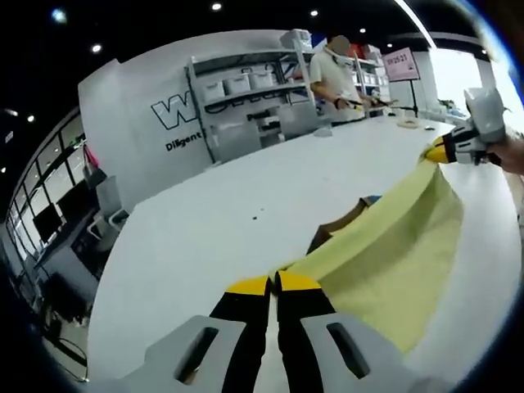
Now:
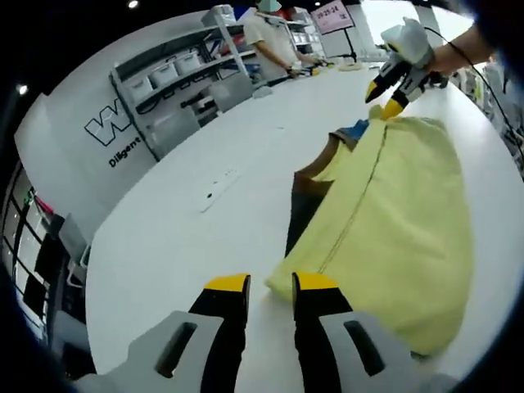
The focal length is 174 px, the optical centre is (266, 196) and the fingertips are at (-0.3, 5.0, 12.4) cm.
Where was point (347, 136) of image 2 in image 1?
[371, 203]
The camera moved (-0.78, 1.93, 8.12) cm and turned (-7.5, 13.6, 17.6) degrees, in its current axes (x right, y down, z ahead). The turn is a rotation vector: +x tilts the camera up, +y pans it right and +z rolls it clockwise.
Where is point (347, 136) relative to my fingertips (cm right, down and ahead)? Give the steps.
In image 1: (371, 203)
Lens distortion: too large to triangulate
Depth by eye ≈ 24.8 cm
Right of the camera ≈ 13.1 cm
Down from the camera ≈ -9.7 cm
Offset = (right, down, depth) - fingertips = (13.1, -9.7, 24.8) - (-0.3, 5.0, 12.4) = (13.4, -14.7, 12.4) cm
Is that point where the fingertips would close? no
